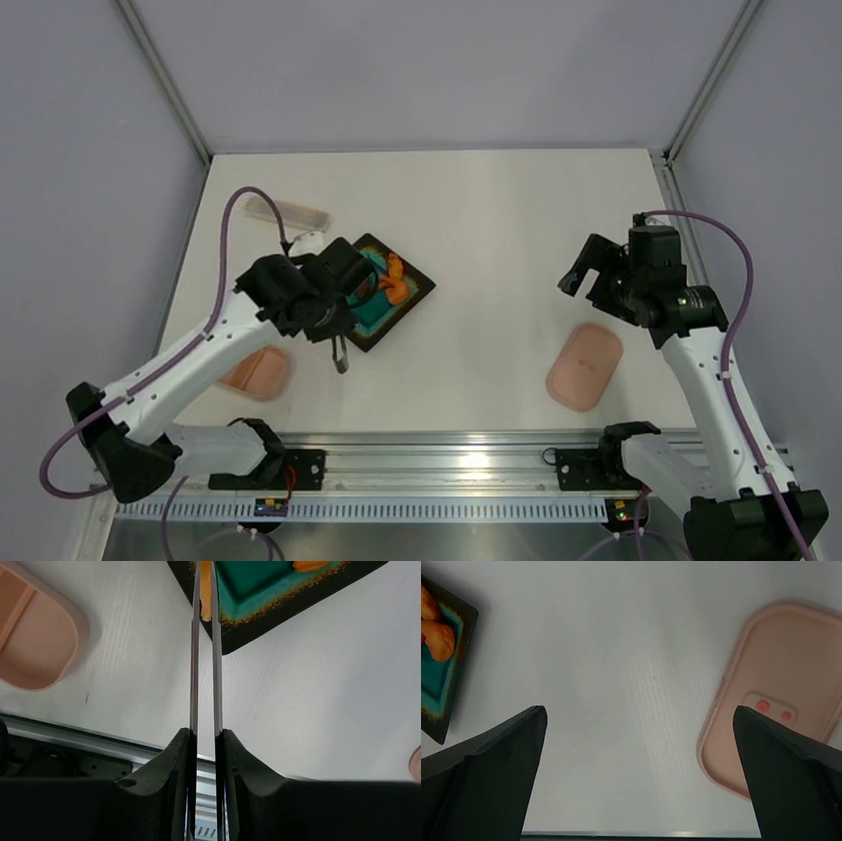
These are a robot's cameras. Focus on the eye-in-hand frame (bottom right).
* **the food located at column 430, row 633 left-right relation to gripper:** Left
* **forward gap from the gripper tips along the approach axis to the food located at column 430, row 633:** 0.212 meters
